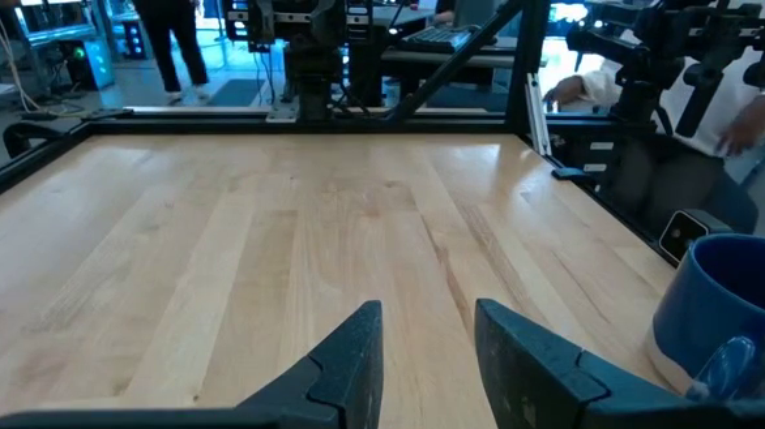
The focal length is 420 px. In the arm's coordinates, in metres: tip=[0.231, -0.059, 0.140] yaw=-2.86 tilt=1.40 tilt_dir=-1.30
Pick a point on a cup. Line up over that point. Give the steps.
Cup: pixel (725, 334)
Where the gripper would land: below the picture
Offset right in the picture ~ 0.187 m
Offset up in the picture ~ 0.095 m
Picture right, in the arm's axes = (cos(yaw), sin(yaw)) = (cos(-2.86), sin(-2.86)) = (-0.961, -0.278)
Picture up, in the arm's axes = (-sin(yaw), cos(yaw)) = (0.278, -0.961)
Move = offset right * picture right + offset up * picture up = 0.187 * (-0.961, -0.278) + 0.095 * (0.278, -0.961) = (-0.153, -0.143) m
Target = tip + move = (0.231, -0.059) + (-0.153, -0.143) = (0.078, -0.202) m
Distance to move = sqrt((-0.153)**2 + (-0.143)**2) = 0.209 m
Lined up already (within 0.02 m)? 0.209 >= 0.02, so no
